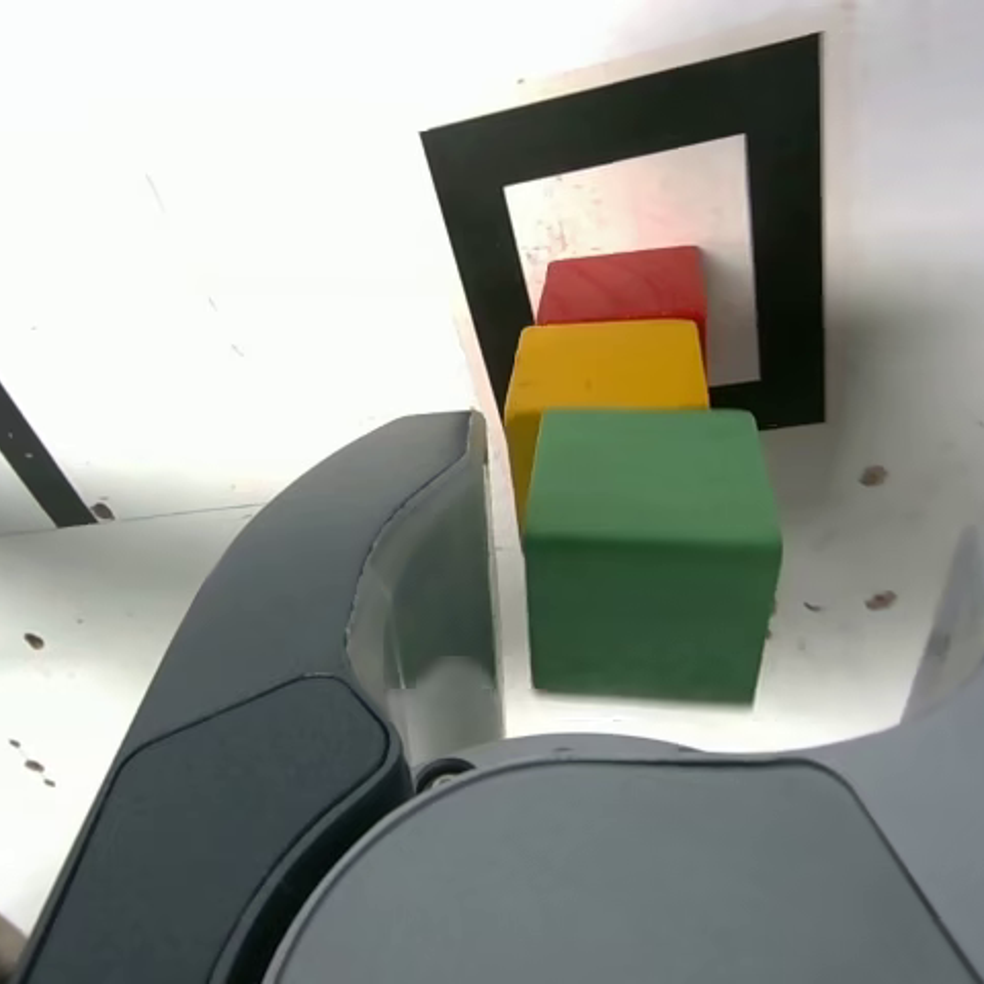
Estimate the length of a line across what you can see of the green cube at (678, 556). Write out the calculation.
Physical size ≈ 3.4 cm
Opposite edges: (525, 556), (780, 556)
Apparent size = 780 - 525 = 255 px
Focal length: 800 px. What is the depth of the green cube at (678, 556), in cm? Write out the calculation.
Distance from the camera = focal length · physical size / apparent size = 800 · 3.4 / 255 = 10.7 cm
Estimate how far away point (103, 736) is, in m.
0.411
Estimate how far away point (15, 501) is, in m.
0.313
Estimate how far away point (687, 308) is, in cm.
18.6
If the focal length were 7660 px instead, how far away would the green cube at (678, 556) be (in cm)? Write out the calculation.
Distance from the camera = focal length · physical size / apparent size = 7660 · 3.4 / 255 = 102.1 cm
